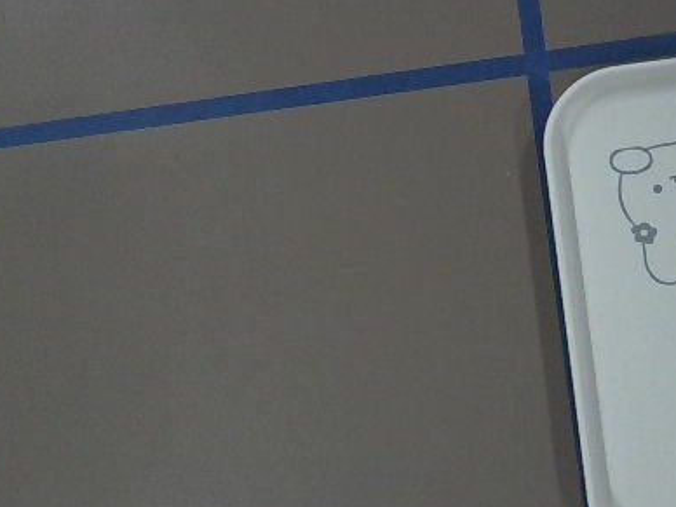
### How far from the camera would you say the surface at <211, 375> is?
15.7 in.

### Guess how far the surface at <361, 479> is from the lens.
15.2 in.

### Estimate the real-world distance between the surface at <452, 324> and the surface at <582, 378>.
2.5 in.

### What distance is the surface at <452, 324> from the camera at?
14.8 in.

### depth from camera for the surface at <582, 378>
14.0 in.

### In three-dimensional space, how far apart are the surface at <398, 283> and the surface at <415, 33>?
4.6 in.

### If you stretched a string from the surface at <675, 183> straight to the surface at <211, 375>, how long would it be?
9.2 in.

